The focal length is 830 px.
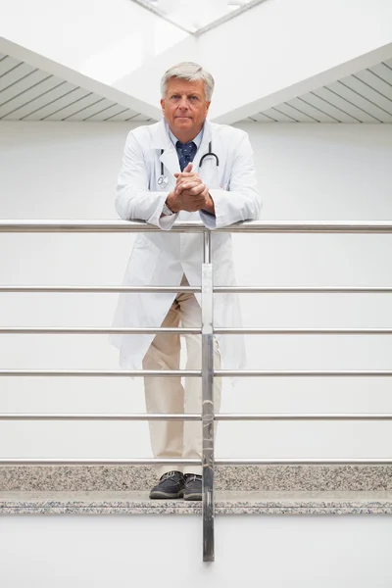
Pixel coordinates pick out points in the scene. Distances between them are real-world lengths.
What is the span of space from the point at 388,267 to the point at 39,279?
1887 mm

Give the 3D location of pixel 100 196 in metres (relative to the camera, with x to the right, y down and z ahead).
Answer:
(-0.53, -0.54, 4.58)

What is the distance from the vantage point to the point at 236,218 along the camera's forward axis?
7.50 ft

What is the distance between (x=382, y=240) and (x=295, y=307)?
0.61 meters

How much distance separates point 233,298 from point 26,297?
2.24 meters

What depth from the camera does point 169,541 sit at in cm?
216

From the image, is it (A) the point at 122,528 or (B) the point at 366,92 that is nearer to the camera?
(A) the point at 122,528

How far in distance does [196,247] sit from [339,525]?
0.88 meters

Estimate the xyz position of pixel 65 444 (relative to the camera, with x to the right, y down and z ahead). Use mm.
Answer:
(-678, 780, 4309)

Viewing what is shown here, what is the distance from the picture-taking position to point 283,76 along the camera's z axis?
4.05 metres

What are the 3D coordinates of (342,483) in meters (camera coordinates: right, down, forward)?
(0.65, 0.84, 3.67)

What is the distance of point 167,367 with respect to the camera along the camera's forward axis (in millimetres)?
2523

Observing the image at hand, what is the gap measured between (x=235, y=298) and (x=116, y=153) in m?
2.36

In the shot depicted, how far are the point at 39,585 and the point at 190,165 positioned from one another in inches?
47.3

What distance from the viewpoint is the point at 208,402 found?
2.22 meters

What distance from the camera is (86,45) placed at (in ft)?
12.9

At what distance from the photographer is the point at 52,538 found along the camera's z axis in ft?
7.10

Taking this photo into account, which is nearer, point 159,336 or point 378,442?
point 159,336

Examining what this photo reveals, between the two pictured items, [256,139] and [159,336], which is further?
[256,139]

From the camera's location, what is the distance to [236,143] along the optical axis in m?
2.59

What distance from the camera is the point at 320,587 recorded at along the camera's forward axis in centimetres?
214
